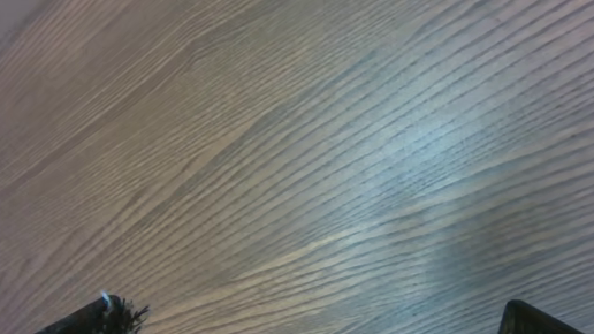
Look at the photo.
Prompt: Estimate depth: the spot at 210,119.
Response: 14.1 in

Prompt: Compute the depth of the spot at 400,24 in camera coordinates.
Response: 11.5 in

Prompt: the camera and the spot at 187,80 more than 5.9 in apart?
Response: yes

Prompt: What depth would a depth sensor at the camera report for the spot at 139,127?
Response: 15.4 in

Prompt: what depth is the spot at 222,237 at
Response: 13.7 in

